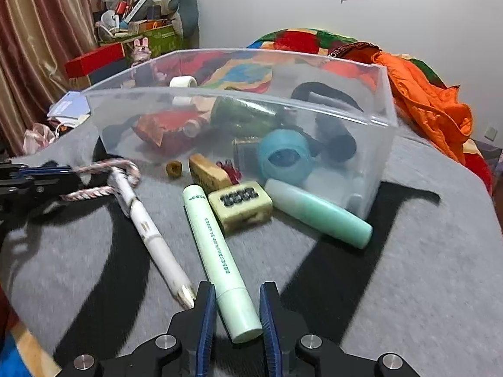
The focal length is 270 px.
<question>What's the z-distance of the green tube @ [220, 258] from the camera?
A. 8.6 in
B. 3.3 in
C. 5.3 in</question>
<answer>C</answer>
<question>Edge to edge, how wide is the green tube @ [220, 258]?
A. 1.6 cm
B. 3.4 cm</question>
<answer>A</answer>
